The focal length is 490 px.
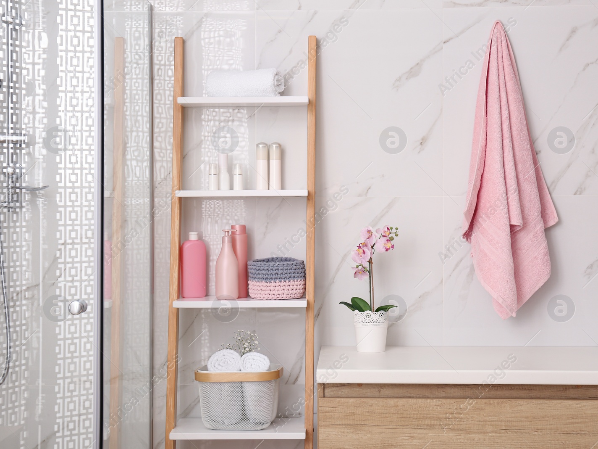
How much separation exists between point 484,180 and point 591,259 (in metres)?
0.46

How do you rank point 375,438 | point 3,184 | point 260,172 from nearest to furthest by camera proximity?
point 3,184 < point 375,438 < point 260,172

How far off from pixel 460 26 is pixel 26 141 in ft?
4.40

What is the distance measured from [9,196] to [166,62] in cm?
81

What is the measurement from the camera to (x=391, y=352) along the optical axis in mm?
1531

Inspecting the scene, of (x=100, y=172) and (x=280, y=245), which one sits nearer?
(x=100, y=172)

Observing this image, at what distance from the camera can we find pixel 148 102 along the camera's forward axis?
1.60 meters

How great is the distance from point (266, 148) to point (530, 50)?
36.7 inches

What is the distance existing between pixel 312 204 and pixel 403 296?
1.44 ft

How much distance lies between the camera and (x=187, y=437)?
4.88 ft

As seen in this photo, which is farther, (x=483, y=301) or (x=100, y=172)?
(x=483, y=301)

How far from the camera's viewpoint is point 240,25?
5.41ft

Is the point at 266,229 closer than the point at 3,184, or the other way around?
the point at 3,184

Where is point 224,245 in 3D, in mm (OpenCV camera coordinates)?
(-234, 67, 1546)

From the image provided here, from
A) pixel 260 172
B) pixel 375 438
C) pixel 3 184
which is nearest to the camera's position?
pixel 3 184

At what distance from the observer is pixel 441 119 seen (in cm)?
162

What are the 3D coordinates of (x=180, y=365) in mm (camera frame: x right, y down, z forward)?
(-401, 475, 1653)

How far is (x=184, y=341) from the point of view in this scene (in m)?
1.65

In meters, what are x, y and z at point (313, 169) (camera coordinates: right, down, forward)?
(0.05, -0.18, 1.55)

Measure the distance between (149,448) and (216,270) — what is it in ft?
2.11

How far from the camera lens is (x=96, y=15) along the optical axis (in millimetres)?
1124

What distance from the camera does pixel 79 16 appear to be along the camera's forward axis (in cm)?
110

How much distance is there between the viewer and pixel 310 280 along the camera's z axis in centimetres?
153
